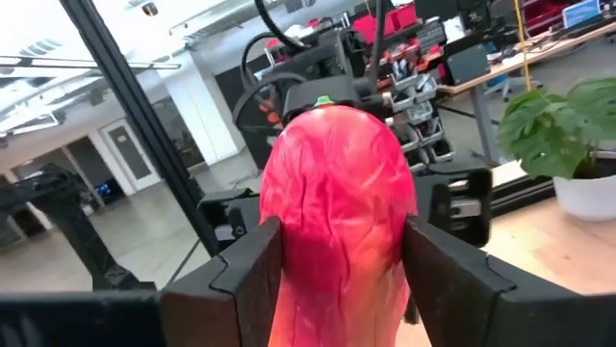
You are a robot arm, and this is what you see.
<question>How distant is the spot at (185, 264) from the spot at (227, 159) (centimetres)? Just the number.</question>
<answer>278.1</answer>
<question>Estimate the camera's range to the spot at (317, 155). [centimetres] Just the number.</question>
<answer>9.4</answer>
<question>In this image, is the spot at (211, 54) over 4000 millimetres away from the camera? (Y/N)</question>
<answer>Y</answer>
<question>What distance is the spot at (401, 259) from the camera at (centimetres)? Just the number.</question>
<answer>10.1</answer>
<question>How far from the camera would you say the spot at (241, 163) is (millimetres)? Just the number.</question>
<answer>5065</answer>
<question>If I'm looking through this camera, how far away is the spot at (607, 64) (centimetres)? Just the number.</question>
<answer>289.2</answer>
